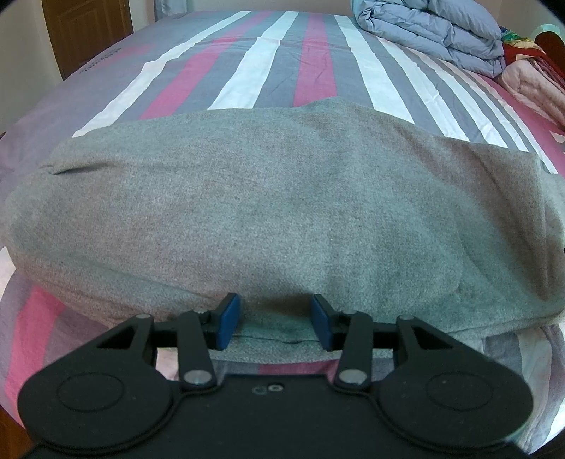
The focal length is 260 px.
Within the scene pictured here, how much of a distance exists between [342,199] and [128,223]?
0.157 metres

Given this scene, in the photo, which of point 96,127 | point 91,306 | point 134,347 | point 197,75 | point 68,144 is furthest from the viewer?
point 197,75

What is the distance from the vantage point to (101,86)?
0.361m

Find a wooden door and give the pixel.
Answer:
(88, 31)

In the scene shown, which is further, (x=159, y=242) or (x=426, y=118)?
(x=426, y=118)

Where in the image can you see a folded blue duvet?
[434,35]

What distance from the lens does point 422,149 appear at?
9.08 inches

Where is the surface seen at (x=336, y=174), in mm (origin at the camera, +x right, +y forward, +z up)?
(48, 200, 52)

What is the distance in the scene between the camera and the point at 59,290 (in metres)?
0.134

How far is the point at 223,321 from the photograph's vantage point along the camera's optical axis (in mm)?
109

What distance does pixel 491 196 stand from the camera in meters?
0.201

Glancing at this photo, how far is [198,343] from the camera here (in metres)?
0.076

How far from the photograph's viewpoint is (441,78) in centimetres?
40.9

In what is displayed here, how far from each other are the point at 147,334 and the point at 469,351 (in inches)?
4.18

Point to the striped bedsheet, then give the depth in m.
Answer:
[282,63], 0.367 m

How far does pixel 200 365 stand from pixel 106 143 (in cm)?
21.9

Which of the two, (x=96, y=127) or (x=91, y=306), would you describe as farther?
(x=96, y=127)

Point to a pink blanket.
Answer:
(533, 88)

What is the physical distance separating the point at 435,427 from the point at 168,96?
1.330 feet

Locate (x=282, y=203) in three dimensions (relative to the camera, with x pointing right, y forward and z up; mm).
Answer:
(5, 185, 26)

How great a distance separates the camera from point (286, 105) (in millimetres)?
283
